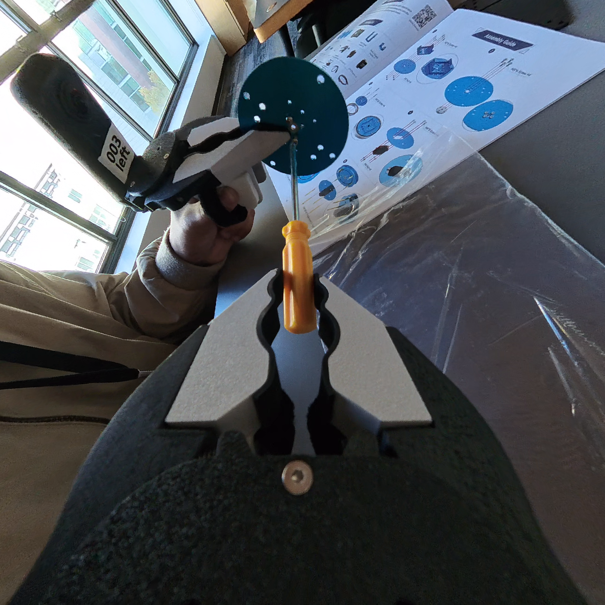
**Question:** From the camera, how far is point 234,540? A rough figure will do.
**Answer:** 0.04 m

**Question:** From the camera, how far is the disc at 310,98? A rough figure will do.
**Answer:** 0.17 m

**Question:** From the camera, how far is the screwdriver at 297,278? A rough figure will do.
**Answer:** 0.14 m

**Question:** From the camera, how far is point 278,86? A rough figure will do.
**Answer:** 0.16 m

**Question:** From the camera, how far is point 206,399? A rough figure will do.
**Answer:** 0.07 m

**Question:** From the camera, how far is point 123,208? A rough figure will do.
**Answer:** 1.95 m

